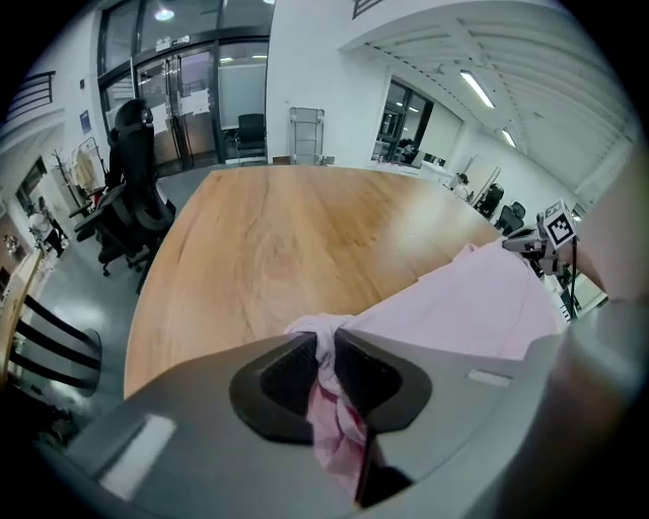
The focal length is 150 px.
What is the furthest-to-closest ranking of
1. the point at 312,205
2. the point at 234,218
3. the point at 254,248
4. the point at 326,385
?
the point at 312,205 > the point at 234,218 > the point at 254,248 > the point at 326,385

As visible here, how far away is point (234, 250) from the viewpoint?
185mm

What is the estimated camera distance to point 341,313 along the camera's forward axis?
0.148 metres

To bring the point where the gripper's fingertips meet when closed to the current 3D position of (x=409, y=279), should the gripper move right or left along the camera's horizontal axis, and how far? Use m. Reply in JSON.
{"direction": "right", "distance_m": 0.109}

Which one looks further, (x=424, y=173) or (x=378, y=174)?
(x=424, y=173)

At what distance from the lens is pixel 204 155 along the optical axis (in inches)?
93.40

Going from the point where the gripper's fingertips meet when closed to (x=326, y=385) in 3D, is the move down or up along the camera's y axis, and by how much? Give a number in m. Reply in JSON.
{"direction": "down", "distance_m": 0.044}

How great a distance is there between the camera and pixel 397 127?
3.081 metres

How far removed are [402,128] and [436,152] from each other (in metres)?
1.769

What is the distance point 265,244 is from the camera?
199 millimetres

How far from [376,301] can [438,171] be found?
4484 millimetres

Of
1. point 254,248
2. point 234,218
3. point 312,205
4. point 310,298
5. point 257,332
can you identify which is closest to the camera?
point 257,332

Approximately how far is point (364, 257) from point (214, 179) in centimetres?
42.1

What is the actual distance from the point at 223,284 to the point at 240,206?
0.550ft

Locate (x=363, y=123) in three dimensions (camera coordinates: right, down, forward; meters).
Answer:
(0.878, -2.892, 2.621)

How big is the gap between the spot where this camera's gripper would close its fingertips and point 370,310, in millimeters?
57

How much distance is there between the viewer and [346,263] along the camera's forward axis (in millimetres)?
196

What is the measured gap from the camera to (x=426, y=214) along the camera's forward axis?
33.3 centimetres

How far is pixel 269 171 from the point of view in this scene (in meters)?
0.388

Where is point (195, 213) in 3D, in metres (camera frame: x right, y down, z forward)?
(-0.236, -0.081, 0.229)

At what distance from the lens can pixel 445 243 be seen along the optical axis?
0.261 m

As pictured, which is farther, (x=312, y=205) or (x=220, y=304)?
(x=312, y=205)

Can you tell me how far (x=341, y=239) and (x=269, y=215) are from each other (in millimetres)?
127

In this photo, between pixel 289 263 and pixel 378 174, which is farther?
pixel 378 174

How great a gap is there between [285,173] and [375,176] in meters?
0.296

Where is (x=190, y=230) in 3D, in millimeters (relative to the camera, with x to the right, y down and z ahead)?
(-213, -42, 199)

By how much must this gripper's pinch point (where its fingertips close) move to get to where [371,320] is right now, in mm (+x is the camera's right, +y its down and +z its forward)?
(33, 1, 11)
